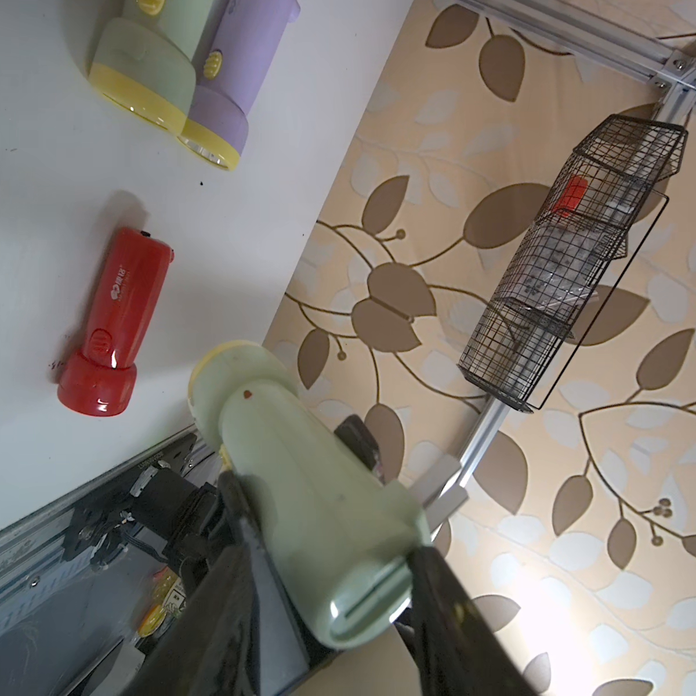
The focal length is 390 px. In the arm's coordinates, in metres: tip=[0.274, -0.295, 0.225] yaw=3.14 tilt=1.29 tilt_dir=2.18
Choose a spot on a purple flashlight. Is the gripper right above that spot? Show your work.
Purple flashlight: at (232, 73)
Going straight down, the gripper lands: left of the picture
Error right in the picture ≈ 0.188 m
Error up in the picture ≈ -0.109 m
Picture right, in the arm's axes = (cos(yaw), sin(yaw)) = (cos(3.14), sin(3.14)) = (-1.000, 0.002)
Picture up, in the arm's axes = (-sin(yaw), cos(yaw)) = (-0.002, -1.000)
Move = error right × picture right + error up × picture up = 0.188 × (-1.000, 0.002) + (-0.109) × (-0.002, -1.000) = (-0.188, 0.109) m
New position = tip + move = (0.274, -0.295) + (-0.188, 0.109) = (0.086, -0.186) m
Distance to move = √((-0.188)² + 0.109²) = 0.217 m
Lined up (within 0.02 m)? 0.217 ≥ 0.02, so no
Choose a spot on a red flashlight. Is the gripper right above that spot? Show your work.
Red flashlight: at (100, 373)
Going straight down, the gripper lands: left of the picture
Error right in the picture ≈ -0.011 m, after correcting for the viewing angle (in raw pixels, the point is right of the landing spot)
Error up in the picture ≈ -0.158 m
Picture right, in the arm's axes = (cos(yaw), sin(yaw)) = (cos(3.14), sin(3.14)) = (-1.000, 0.002)
Picture up, in the arm's axes = (-sin(yaw), cos(yaw)) = (-0.002, -1.000)
Move = error right × picture right + error up × picture up = -0.011 × (-1.000, 0.002) + (-0.158) × (-0.002, -1.000) = (0.011, 0.158) m
New position = tip + move = (0.274, -0.295) + (0.011, 0.158) = (0.285, -0.137) m
Distance to move = √(0.011² + 0.158²) = 0.158 m
Lined up (within 0.02 m)? 0.158 ≥ 0.02, so no
